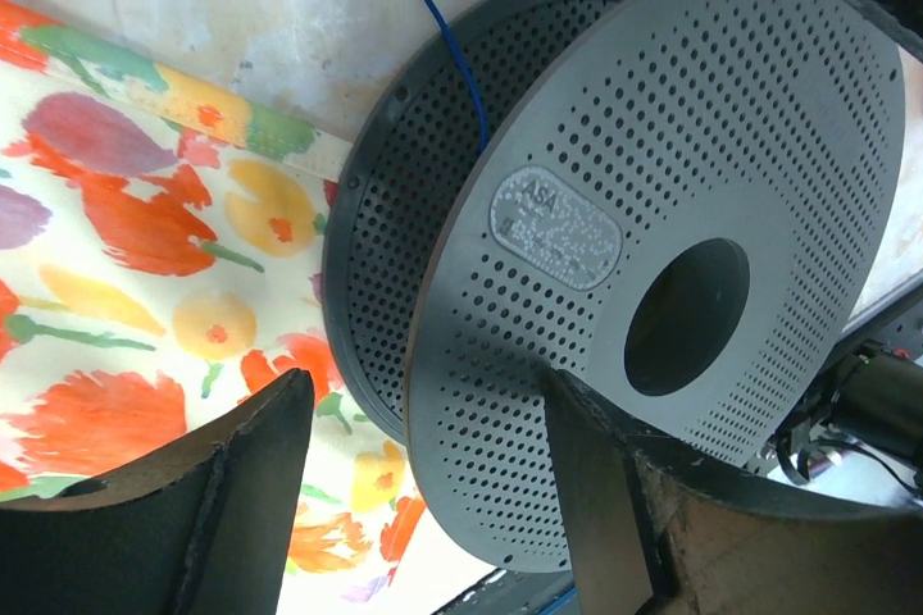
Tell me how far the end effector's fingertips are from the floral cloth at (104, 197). I estimate 3.7 in.
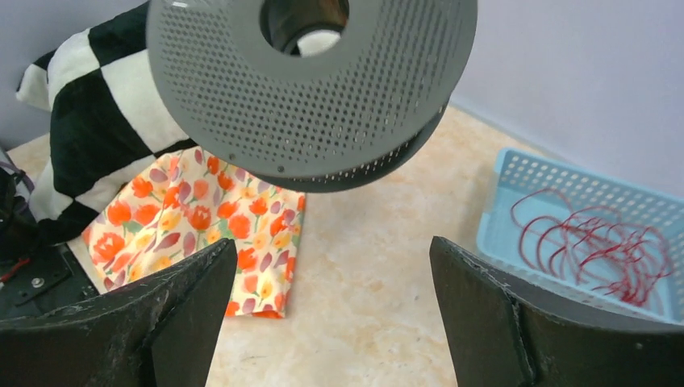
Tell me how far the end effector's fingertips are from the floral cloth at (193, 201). I estimate 16.6 in.
